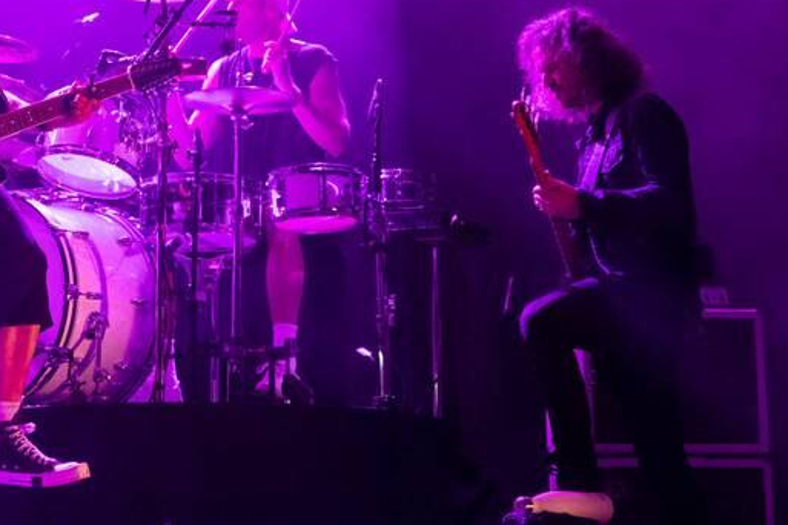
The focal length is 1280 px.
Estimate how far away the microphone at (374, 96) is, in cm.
627.3
